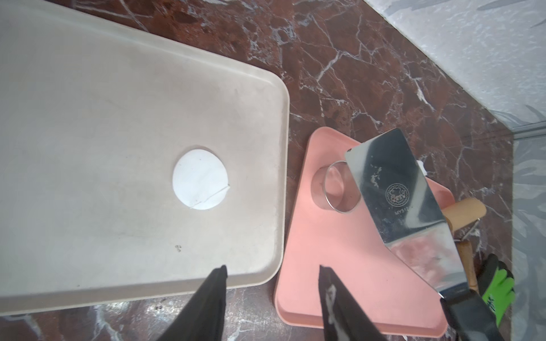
<question>Which way, up or down in its own camera frame, should the end effector shift to point directly at the beige tray @ (114,97)?</question>
<answer>Needs to go up.</answer>
<question>Horizontally speaking, is the thin round white dumpling wrapper right of the tool tip?</question>
<answer>no</answer>
<question>What's the distance from the claw tips to the pink tray @ (334,239), in metres? A rough figure will do.</question>
<answer>0.23 metres away.</answer>
<question>What's the left-right separation from the fingertips to the beige tray @ (114,97), in metres? A rough figure will do.</question>
<answer>I'd say 0.17 metres to the left.</answer>
